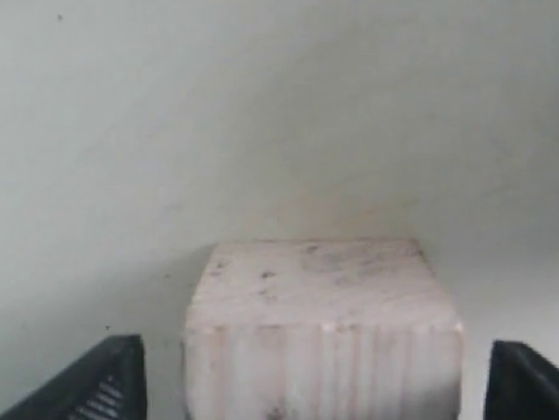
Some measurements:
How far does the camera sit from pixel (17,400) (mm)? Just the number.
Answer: 163
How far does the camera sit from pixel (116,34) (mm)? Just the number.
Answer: 138
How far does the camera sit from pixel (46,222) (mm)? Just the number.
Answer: 150
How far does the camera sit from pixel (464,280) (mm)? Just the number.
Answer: 151
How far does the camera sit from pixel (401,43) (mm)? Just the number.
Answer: 136
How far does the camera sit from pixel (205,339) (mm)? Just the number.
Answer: 104
